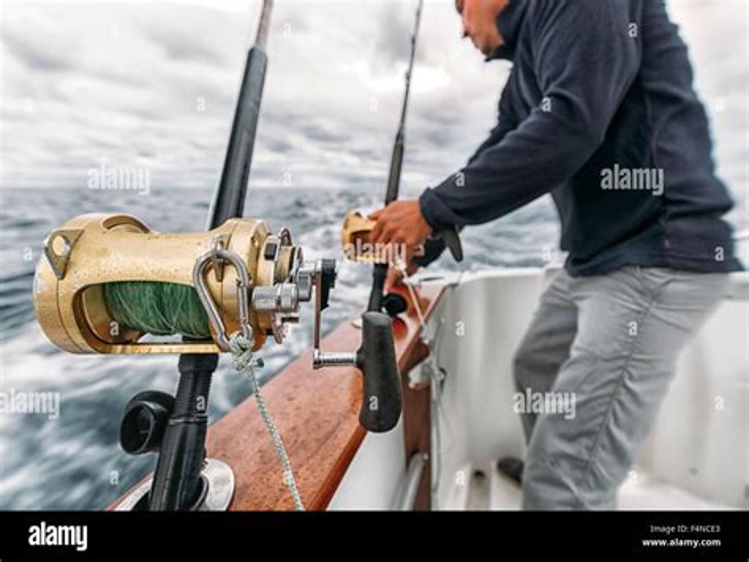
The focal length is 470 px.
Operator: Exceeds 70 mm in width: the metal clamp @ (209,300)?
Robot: no
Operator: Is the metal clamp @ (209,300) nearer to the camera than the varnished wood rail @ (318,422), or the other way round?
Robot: the metal clamp
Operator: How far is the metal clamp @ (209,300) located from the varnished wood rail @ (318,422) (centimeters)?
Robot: approx. 24.4 cm
